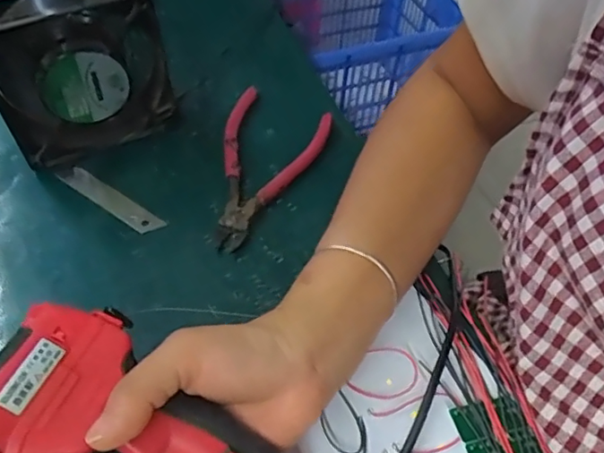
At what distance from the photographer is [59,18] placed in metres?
0.361

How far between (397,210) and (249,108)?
0.202 metres

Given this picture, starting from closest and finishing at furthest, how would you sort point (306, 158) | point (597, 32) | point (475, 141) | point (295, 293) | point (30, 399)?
point (597, 32) < point (30, 399) < point (295, 293) < point (475, 141) < point (306, 158)

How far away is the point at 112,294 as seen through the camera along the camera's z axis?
1.238ft

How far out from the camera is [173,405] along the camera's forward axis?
257 millimetres

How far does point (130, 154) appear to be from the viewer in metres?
0.455

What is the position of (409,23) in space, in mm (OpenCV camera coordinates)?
(300, -564, 1541)

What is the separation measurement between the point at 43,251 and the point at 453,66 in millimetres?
307

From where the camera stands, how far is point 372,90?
44.29 inches

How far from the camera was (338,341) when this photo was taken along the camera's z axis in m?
0.289

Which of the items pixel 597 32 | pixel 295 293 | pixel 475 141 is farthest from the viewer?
pixel 475 141

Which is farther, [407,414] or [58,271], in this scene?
[58,271]

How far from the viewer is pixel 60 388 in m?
0.248

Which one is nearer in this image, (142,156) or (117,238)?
(117,238)

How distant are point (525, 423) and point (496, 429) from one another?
1.9 cm

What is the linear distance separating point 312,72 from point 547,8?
0.378 meters

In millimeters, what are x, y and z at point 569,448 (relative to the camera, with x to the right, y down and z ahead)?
(122, 102, 254)

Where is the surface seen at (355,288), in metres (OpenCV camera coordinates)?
(0.029, 0.034, 0.301)

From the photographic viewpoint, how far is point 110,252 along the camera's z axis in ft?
1.287

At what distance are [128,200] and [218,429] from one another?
214 mm

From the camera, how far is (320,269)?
31.3 centimetres

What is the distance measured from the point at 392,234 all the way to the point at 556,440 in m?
0.130

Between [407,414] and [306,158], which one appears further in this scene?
[306,158]
